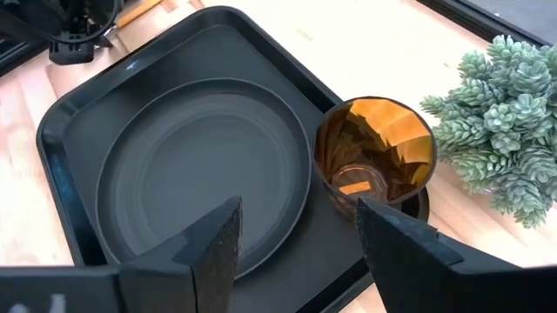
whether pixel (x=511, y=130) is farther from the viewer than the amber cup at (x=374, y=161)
no

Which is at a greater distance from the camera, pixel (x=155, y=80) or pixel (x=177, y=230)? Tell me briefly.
Of the pair pixel (x=155, y=80) and pixel (x=177, y=230), the one farther out is pixel (x=155, y=80).

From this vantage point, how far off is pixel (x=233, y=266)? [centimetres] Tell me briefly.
Pixel (x=233, y=266) has a depth from the camera of 9.1 cm.

